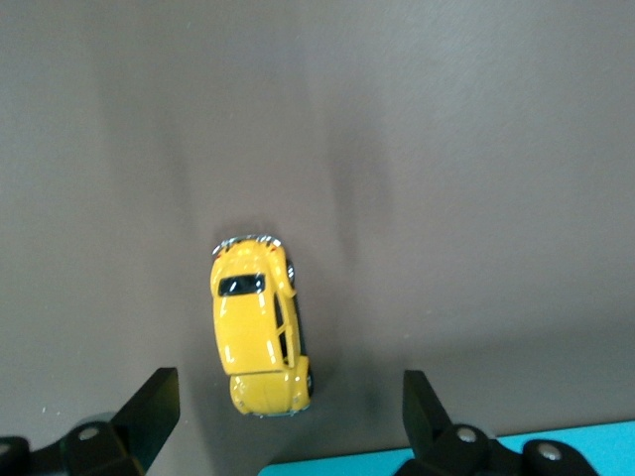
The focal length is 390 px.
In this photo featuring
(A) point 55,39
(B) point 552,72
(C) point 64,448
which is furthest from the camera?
(A) point 55,39

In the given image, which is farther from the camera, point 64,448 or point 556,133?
point 556,133

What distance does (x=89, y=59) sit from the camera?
23.2 cm

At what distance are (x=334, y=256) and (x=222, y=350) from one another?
0.084m

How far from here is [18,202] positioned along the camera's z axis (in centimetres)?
25.1

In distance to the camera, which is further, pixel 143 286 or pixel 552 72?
pixel 143 286

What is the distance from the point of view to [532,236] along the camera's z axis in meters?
0.220

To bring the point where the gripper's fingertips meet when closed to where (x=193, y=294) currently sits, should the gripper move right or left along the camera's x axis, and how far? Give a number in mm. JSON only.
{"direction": "left", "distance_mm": 70}

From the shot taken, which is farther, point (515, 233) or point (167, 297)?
point (167, 297)

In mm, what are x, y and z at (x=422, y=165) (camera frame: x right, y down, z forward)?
(59, -43, 221)

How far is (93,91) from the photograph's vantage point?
0.771 feet

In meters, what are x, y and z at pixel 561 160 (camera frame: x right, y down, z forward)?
(0.135, -0.044, 0.213)

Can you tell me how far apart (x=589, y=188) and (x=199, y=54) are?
237 millimetres

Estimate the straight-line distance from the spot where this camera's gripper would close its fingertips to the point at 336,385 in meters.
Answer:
0.091

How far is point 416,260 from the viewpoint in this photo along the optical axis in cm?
22.9

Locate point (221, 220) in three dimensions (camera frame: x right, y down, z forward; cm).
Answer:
(-6.1, -1.2, 23.8)

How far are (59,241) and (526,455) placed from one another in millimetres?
278

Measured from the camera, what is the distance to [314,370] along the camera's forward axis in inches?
9.67

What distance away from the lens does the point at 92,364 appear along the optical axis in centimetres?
26.2

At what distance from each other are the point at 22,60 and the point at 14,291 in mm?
150

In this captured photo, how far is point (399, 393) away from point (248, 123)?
191 mm

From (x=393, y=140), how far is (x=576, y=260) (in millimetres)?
127

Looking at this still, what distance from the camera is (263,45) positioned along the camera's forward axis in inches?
8.69

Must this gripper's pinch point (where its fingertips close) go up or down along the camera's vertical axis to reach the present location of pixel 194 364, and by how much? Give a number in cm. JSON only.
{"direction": "down", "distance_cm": 2.3}

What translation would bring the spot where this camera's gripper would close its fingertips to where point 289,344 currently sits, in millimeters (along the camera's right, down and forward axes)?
(-7, 0, 53)

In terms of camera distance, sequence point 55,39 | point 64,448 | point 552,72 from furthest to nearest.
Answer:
point 55,39 > point 552,72 > point 64,448

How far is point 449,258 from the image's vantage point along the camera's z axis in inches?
8.93
